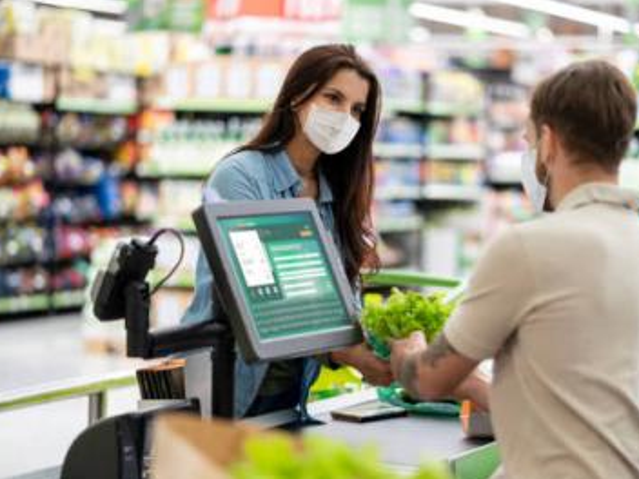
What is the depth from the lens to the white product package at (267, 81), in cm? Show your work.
Edges: (269, 61), (269, 100)
Physical size across the line of sight ≈ 27.7 cm
Apparent size = 100 - 61 = 39 px
Focal length ≈ 1500 px
Distance = focal length · physical size / apparent size = 1500 · 27.7 / 39 = 1065.4 cm
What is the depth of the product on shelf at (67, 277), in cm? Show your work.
Edges: (51, 276), (87, 276)
Physical size across the line of sight ≈ 33.6 cm
Apparent size = 87 - 51 = 36 px
Distance = focal length · physical size / apparent size = 1500 · 33.6 / 36 = 1400.0 cm
